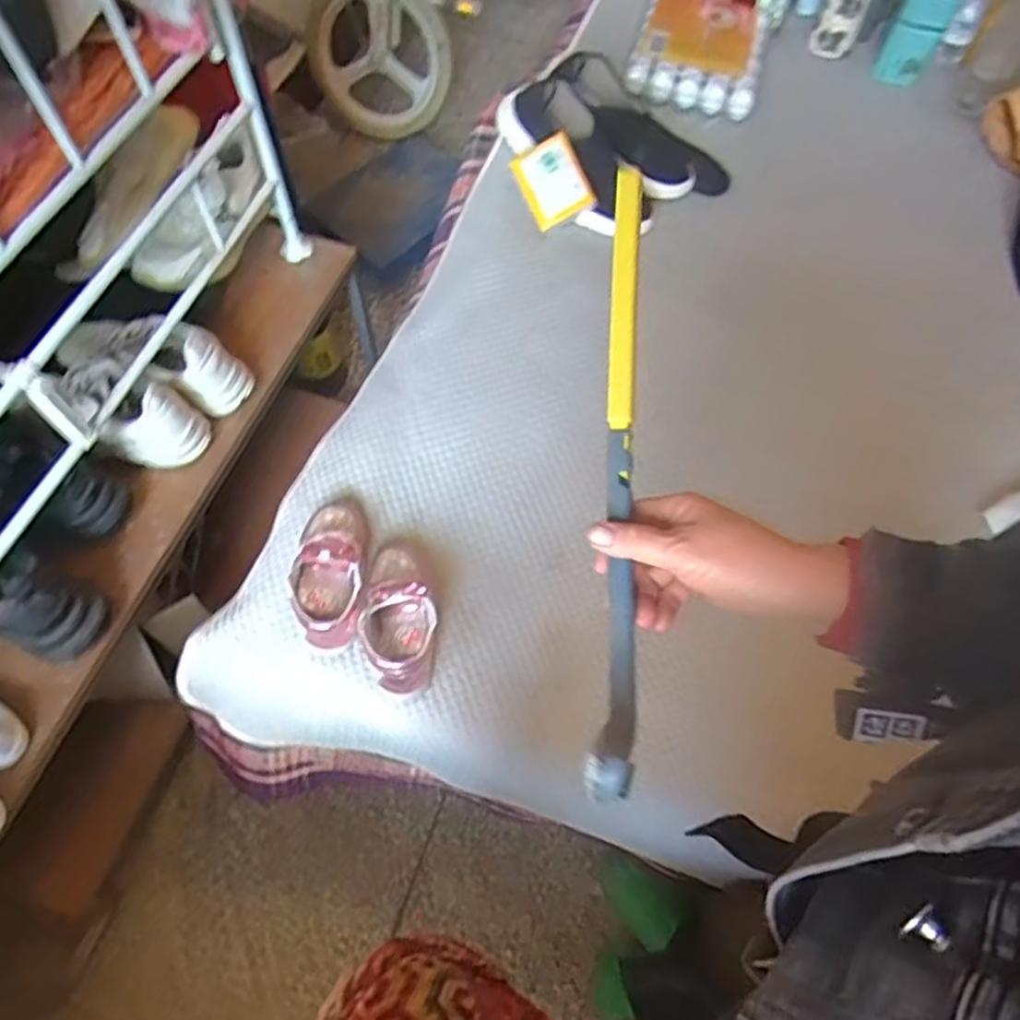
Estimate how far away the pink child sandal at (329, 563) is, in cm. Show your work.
Endpoints: (345, 496), (316, 648)
Real size ≈ 17.2 cm
Apparent size = √((345 - 316)² + (648 - 496)²) = 155 px
Focal length ≈ 710 px
Depth = focal length · real size / apparent size = 710 · 17.2 / 155 = 78.8 cm
